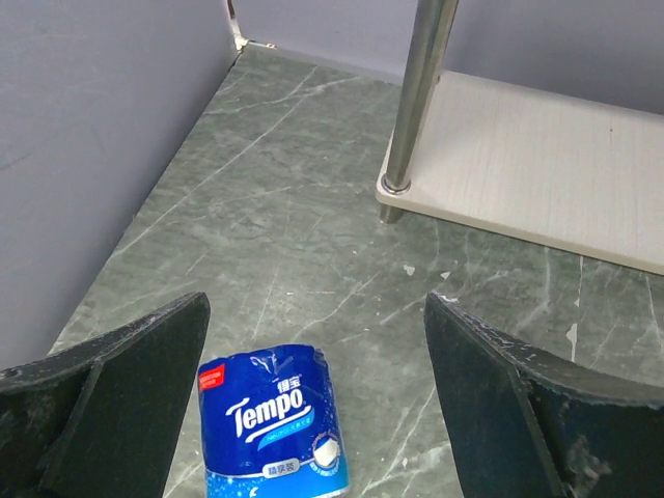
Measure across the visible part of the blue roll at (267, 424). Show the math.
Real span ≈ 10.2 cm
Edge pixels: (201, 430), (337, 418)
Apparent span = √((337 - 201)² + (430 - 418)²) = 137 px
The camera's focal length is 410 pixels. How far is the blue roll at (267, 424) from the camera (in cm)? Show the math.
Depth = focal length × real span / apparent span = 410 × 10.2 / 137 = 30.5 cm
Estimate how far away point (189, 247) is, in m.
0.460
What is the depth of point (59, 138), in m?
0.373
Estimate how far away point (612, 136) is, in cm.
44.7
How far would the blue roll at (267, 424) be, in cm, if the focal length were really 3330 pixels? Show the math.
Depth = focal length × real span / apparent span = 3330 × 10.2 / 137 = 247.9 cm
